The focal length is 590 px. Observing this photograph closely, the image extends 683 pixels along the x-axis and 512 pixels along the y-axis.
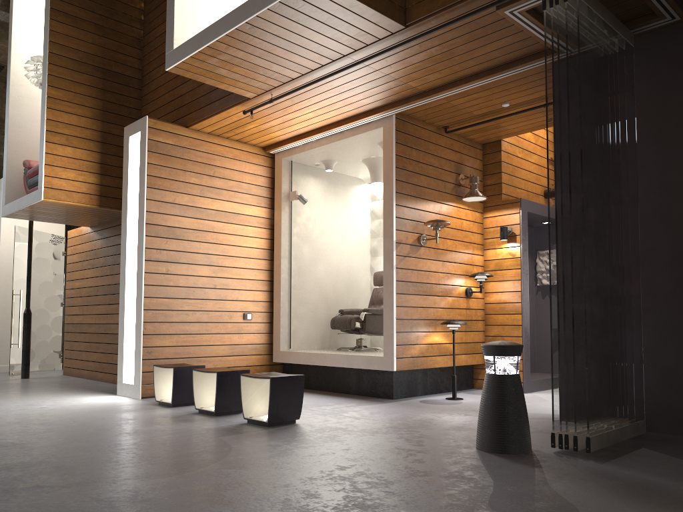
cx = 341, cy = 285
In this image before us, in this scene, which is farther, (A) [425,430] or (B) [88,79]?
(B) [88,79]

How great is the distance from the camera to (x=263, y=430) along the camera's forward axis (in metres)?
4.47

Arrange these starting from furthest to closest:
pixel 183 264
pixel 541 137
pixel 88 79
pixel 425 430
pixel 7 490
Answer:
pixel 541 137 → pixel 88 79 → pixel 183 264 → pixel 425 430 → pixel 7 490

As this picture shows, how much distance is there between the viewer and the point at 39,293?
9676 millimetres

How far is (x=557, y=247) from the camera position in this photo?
3797 mm

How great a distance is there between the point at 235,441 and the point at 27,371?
234 inches

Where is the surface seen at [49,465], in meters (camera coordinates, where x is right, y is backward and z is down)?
(-1.65, -3.34, 1.02)

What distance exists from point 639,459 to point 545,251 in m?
4.90

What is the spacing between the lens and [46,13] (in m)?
7.00

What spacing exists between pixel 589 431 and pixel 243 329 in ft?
15.0

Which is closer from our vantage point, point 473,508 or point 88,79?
point 473,508

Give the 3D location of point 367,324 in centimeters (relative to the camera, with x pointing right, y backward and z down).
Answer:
(32, -734, 48)

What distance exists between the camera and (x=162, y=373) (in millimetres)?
5974

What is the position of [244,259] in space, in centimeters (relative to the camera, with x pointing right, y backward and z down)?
(-120, -731, -32)

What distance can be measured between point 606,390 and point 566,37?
7.54ft

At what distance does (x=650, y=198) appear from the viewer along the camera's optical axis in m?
4.52

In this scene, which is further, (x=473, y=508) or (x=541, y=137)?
(x=541, y=137)

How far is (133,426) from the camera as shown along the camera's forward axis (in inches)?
182

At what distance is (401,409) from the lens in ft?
18.3

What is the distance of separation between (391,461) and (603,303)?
1.73 metres

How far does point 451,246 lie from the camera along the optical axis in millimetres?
6876

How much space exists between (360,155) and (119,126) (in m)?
3.08

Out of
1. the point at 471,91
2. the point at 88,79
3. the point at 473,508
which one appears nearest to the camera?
the point at 473,508
